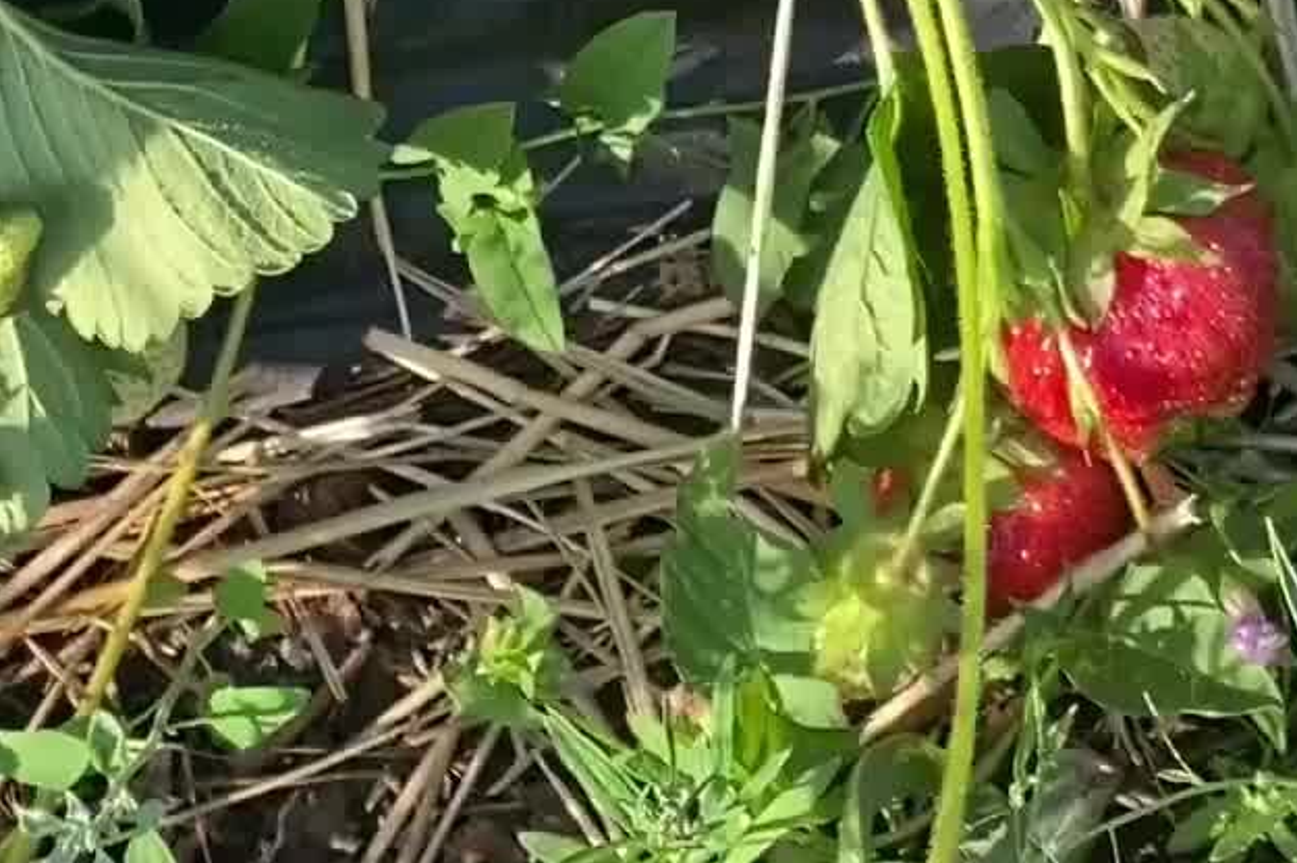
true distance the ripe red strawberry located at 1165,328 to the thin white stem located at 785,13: 2.4 inches.
